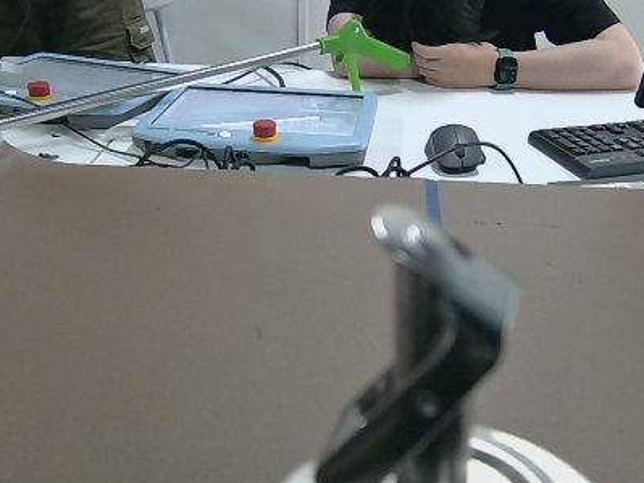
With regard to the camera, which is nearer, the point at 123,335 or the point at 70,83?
the point at 123,335

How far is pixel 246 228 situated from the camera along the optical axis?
0.556m

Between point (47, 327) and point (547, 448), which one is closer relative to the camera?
point (547, 448)

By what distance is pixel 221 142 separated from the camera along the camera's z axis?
904 millimetres

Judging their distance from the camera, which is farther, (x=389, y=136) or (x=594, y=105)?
(x=594, y=105)

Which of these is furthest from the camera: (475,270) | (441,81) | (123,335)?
(441,81)

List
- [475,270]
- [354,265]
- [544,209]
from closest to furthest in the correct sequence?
[475,270] < [354,265] < [544,209]

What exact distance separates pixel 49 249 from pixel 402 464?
0.393 m

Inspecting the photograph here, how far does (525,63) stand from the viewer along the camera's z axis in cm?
118.7

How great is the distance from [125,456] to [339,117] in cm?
70.3

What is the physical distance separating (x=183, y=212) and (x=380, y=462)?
0.411m

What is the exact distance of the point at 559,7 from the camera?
1288 mm

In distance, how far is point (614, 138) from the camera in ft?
3.206

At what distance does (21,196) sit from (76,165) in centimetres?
6.5

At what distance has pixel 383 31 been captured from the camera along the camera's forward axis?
1226mm

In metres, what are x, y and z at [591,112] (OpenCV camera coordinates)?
(0.416, -0.199, 1.125)

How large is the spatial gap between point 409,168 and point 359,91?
0.709 ft

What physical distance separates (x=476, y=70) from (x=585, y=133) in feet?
0.806

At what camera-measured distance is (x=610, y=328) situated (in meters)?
0.451

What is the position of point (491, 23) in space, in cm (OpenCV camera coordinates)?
(31.6, -40.7, 136.0)

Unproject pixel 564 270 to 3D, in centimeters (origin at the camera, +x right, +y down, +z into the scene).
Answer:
(16.7, 2.0, 51.2)

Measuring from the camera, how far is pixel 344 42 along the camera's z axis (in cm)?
111.0

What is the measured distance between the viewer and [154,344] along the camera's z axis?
43.3 centimetres
